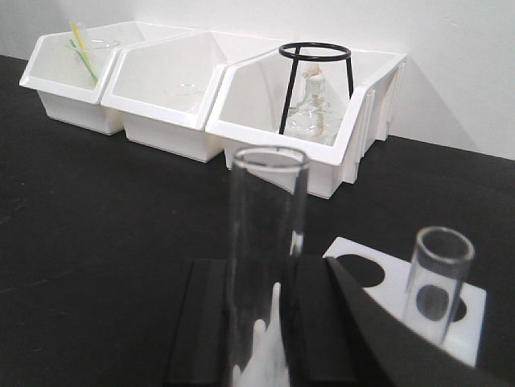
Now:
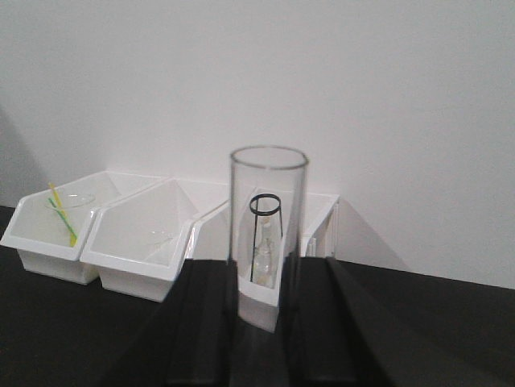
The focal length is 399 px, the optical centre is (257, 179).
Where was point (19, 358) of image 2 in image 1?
[34, 194]
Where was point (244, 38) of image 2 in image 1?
out of view
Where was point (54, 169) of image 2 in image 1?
[79, 17]
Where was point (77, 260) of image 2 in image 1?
[98, 103]
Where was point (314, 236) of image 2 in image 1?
[373, 88]
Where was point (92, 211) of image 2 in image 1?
[114, 52]
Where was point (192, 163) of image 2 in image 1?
[230, 10]
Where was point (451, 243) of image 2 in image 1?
out of view
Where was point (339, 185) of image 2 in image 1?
[407, 40]
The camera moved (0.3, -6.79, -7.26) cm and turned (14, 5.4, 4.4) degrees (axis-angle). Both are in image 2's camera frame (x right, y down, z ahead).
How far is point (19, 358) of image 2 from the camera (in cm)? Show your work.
Match in image 1: (34, 194)
Lens distortion: small
Corrected for the turn = (34, 194) rotated by (-14, -5.4, -4.4) degrees = (-25, 320)
Parallax in x = -25 − 19 = -44 px
Pixels from centre = -25 − 257 = -282 px
Depth = (focal length × move right − pixels from centre × move ahead) / parallax = (399 × 0.3 − (-282) × (-7.26)) / (-44) = (119.7 − 2047.32) / (-44) = -1927.62 / (-44) = 43.8 cm
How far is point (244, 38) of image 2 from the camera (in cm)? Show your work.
Match in image 1: out of view, so can't triangulate
Depth ≈ 62.6 cm
